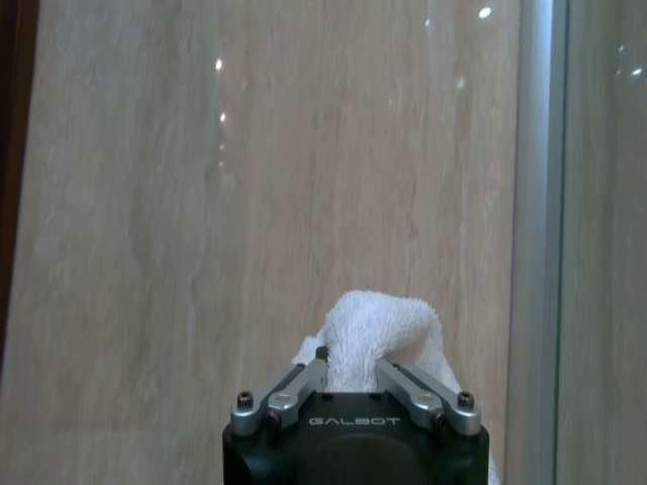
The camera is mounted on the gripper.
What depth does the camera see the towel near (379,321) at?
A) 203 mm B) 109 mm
A)
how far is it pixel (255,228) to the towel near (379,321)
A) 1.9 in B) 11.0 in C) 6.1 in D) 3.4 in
C)
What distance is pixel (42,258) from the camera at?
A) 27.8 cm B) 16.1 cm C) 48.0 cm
A)
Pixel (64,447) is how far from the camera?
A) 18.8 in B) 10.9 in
B)
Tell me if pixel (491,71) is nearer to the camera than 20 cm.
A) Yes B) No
B)
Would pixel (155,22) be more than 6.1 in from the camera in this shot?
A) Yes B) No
A)
